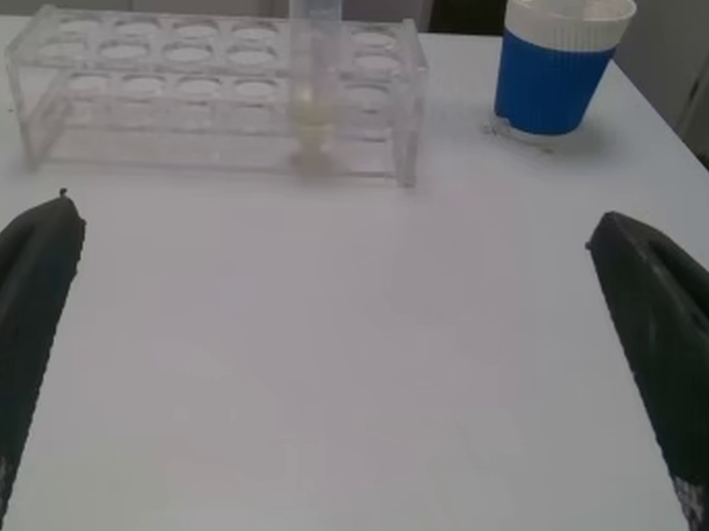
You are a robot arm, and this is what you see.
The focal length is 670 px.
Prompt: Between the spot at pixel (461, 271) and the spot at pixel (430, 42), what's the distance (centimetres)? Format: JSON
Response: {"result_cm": 29.9}

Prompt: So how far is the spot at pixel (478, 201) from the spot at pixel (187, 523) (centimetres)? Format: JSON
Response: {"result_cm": 25.7}

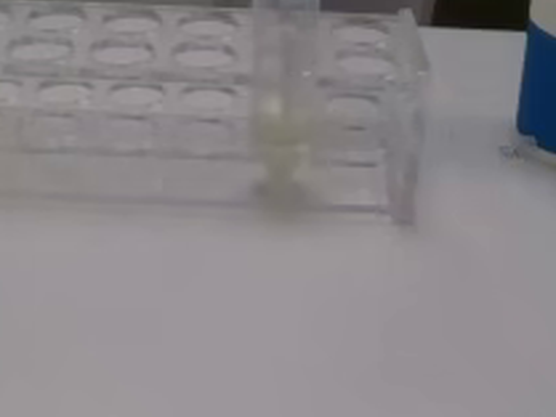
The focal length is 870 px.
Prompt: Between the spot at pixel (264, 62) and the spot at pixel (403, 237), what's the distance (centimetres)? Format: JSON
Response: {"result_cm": 10.3}

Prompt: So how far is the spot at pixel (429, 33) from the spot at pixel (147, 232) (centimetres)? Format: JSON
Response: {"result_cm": 29.6}

